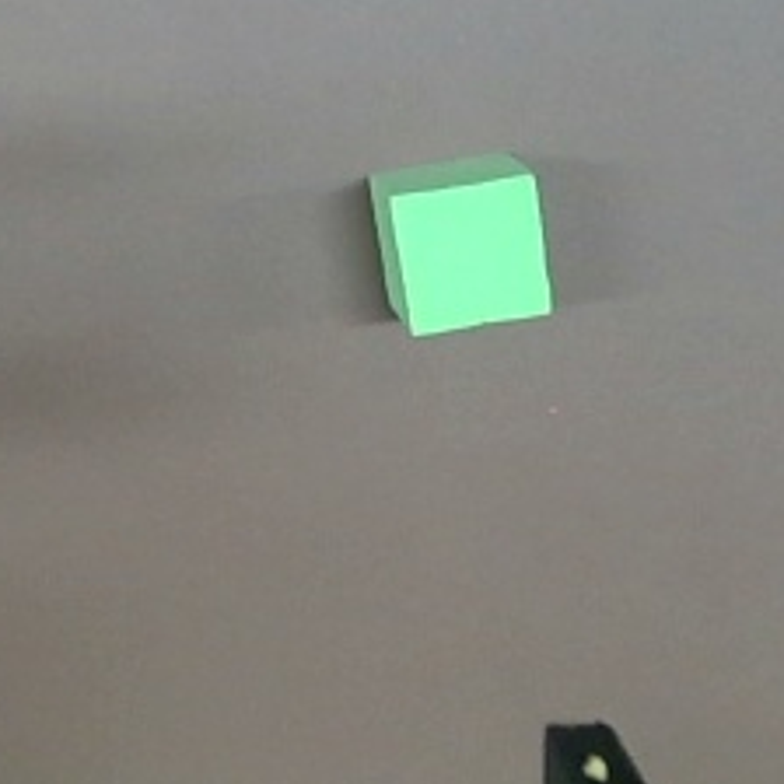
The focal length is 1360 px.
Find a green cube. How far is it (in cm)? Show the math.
Pixel: (460, 222)
Opposite edges: (381, 257), (540, 231)
Size in pixels = √((540 − 381)² + (257 − 231)²) = 161 px
Physical size ≈ 6.5 cm
Distance = focal length × physical size / size in pixels = 1360 × 6.5 / 161 = 54.9 cm
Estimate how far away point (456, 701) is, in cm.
65.7
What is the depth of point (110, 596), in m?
0.644
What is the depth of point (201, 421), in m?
0.624
